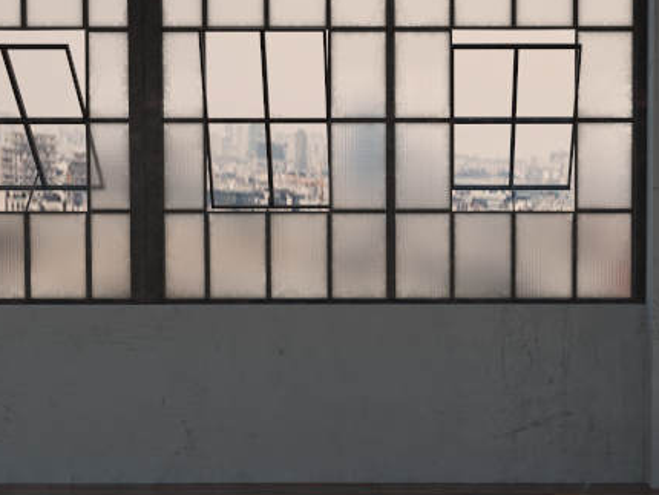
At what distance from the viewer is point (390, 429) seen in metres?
6.71

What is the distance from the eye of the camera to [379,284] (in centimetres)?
680

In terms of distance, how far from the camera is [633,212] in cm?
666

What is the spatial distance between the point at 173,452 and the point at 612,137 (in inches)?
106

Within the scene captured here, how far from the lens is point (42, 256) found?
6.96m

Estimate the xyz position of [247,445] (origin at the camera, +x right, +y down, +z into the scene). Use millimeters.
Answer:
(-405, 984, 6776)

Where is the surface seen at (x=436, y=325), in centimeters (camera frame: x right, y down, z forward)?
(53, 39, 670)

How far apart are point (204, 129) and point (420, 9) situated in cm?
122

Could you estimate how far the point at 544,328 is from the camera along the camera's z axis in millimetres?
6645

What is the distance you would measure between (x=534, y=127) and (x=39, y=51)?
7.92 feet

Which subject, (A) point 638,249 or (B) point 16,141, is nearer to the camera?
(A) point 638,249

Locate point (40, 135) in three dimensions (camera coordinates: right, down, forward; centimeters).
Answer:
(-144, -56, 704)

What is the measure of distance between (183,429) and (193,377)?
266 millimetres

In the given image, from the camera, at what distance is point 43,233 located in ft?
22.8

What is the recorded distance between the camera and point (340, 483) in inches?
264

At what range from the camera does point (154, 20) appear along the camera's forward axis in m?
6.89

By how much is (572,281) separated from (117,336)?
2277mm

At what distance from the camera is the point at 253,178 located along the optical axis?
22.9 ft

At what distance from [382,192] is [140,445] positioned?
1741 millimetres

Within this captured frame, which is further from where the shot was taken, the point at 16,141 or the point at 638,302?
the point at 16,141
